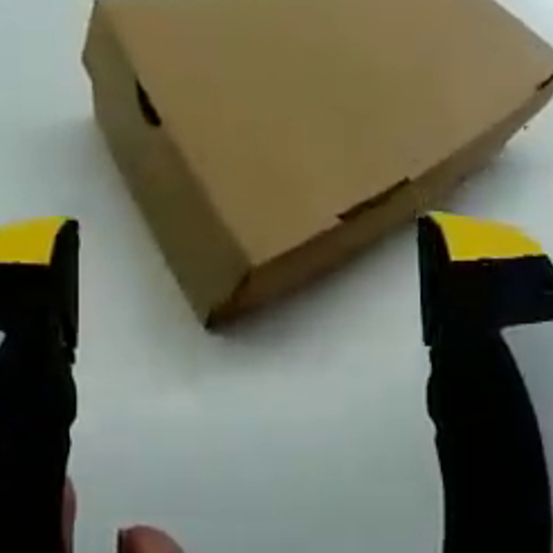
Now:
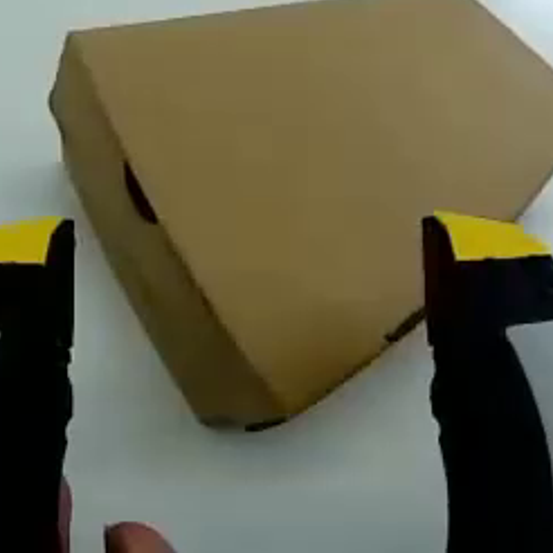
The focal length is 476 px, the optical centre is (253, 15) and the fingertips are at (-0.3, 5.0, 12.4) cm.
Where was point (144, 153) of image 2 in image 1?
[162, 91]
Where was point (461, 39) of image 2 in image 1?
[443, 4]
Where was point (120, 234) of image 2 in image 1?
[133, 151]
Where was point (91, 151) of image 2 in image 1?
[111, 86]
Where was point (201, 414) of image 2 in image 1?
[202, 314]
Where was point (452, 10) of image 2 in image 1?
out of view
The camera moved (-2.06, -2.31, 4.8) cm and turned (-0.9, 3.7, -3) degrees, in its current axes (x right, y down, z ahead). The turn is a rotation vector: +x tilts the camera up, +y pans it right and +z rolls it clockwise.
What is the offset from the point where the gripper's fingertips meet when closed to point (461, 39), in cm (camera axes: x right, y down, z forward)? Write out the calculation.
In image 1: (443, 4)
Lens distortion: too large to triangulate
Estimated depth ≈ 27.7 cm
Right of the camera ≈ 13.0 cm
Down from the camera ≈ 1.5 cm
From the fingertips = (right, down, depth) - fingertips = (13.0, 1.5, 27.7) - (-0.3, 5.0, 12.4) = (13.3, -3.5, 15.3) cm
Is that point where the fingertips would close? no
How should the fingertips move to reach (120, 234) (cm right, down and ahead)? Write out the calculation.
In image 1: (133, 151)
Lens distortion: too large to triangulate
Estimated depth ≈ 16.2 cm
Right of the camera ≈ -5.0 cm
Down from the camera ≈ 8.3 cm
From the fingertips = (right, down, depth) - fingertips = (-5.0, 8.3, 16.2) - (-0.3, 5.0, 12.4) = (-4.7, 3.3, 3.8) cm
Is that point where the fingertips would close? no
